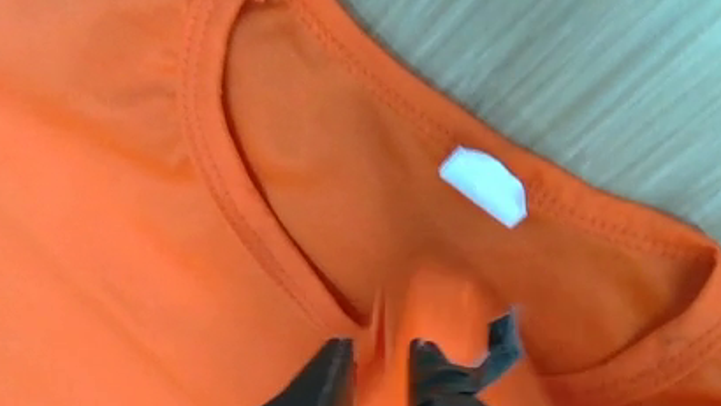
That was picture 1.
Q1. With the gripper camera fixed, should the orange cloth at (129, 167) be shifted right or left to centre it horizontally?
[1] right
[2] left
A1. [1]

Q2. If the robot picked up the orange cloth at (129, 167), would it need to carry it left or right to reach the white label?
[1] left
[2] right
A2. [2]

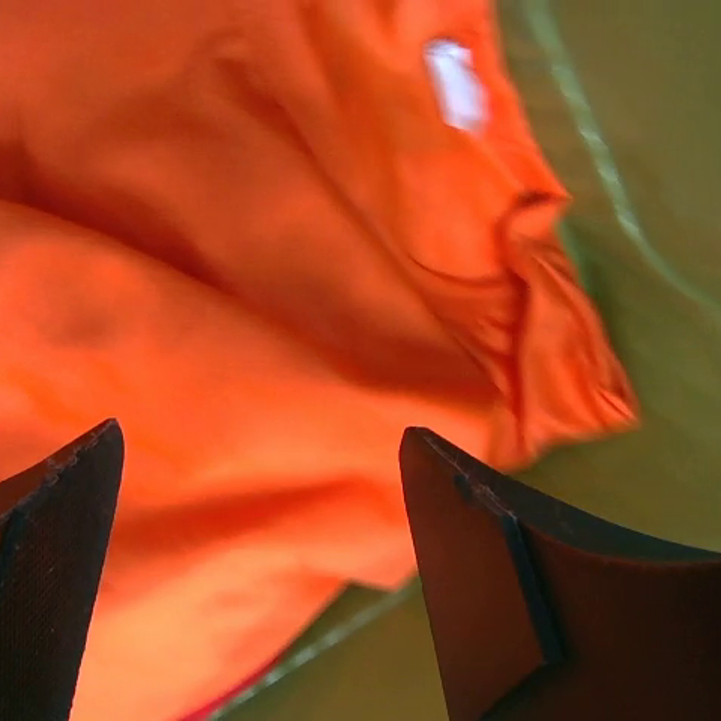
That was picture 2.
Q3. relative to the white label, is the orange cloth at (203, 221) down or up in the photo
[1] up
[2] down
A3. [2]

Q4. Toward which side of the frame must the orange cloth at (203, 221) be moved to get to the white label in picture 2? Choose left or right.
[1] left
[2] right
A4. [2]

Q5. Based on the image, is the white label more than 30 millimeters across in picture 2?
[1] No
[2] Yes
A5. [1]

